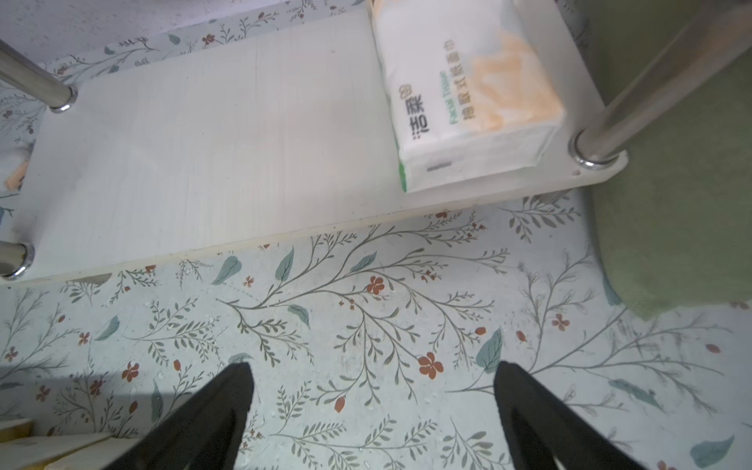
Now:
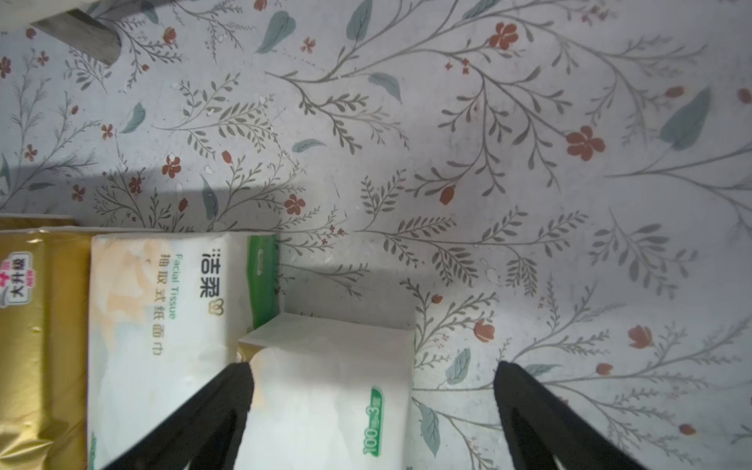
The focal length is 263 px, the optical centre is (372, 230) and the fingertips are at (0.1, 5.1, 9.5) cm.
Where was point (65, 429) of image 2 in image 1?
out of view
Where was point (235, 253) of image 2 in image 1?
out of view
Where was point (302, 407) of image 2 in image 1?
out of view
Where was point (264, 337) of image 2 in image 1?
out of view
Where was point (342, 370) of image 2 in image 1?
out of view
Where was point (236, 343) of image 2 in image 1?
out of view
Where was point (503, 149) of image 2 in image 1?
[377, 367]
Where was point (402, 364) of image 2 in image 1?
out of view
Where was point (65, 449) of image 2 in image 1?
out of view
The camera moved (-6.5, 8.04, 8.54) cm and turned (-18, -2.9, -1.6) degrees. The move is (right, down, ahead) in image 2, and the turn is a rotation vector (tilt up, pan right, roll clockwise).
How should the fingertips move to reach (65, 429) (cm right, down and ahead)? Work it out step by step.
Same point in image 1: out of view, so can't triangulate
Depth by eye ≈ 14.5 cm
Right of the camera ≈ -17.0 cm
Down from the camera ≈ 10.2 cm
From the fingertips = (right, down, depth) − fingertips = (-17.0, 10.2, 14.5) − (0.1, 5.1, 9.5) = (-17.1, 5.1, 5.0) cm
Between the fingers? no
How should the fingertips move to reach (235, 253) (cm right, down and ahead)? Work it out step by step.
Same point in image 1: out of view, so can't triangulate
Depth by eye ≈ 14.1 cm
Right of the camera = (x − centre x) × depth / focal length = (235 − 372) × 14.1 / 263 = -7.3 cm
Down from the camera = (y − centre y) × depth / focal length = (253 − 230) × 14.1 / 263 = 1.2 cm
From the fingertips = (right, down, depth) − fingertips = (-7.3, 1.2, 14.1) − (0.1, 5.1, 9.5) = (-7.4, -3.9, 4.6) cm
Between the fingers? no
